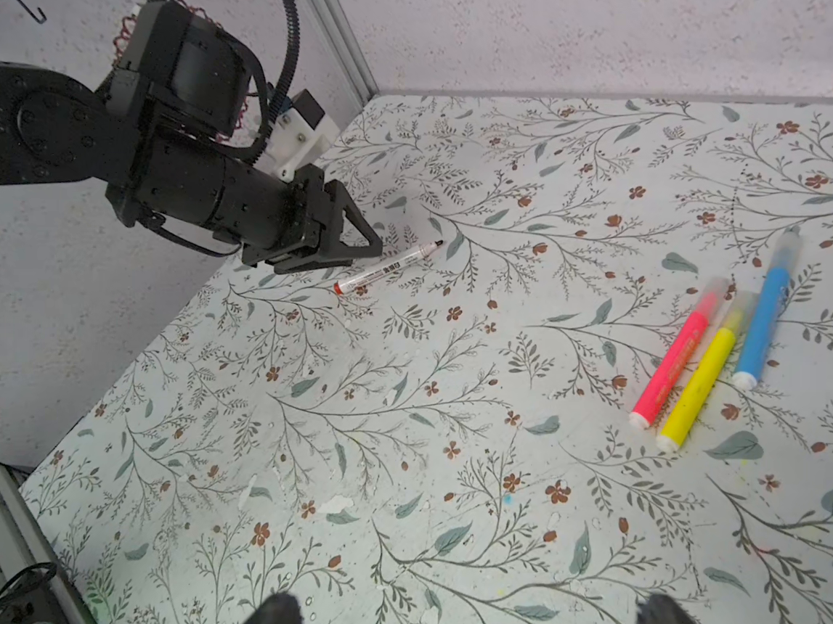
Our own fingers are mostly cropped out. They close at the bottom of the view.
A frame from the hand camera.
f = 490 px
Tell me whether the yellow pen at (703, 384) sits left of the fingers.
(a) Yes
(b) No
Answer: (b)
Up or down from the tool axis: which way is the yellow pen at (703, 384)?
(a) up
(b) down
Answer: (b)
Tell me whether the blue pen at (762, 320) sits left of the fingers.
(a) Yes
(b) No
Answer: (b)
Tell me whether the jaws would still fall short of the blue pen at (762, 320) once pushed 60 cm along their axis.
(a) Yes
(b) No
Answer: (b)
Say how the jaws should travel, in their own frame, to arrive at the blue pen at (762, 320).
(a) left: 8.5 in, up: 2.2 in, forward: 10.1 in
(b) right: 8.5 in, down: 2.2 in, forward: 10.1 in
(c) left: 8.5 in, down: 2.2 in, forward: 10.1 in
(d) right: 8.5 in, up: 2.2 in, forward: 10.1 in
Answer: (b)
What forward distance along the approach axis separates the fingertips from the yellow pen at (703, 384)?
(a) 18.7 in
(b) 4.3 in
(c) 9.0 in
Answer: (c)
